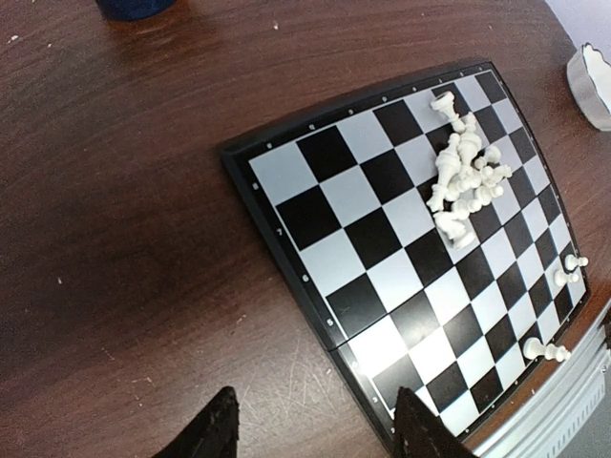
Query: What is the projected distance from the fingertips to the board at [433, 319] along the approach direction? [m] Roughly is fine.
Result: 0.11 m along the approach axis.
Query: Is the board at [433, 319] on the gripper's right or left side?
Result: Easy: right.
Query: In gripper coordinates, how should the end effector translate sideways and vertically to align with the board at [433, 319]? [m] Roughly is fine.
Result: It's 0.08 m right and 0.05 m down in the gripper's frame.
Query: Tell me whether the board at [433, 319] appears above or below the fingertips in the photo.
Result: In the photo, the board at [433, 319] is above the fingertips.
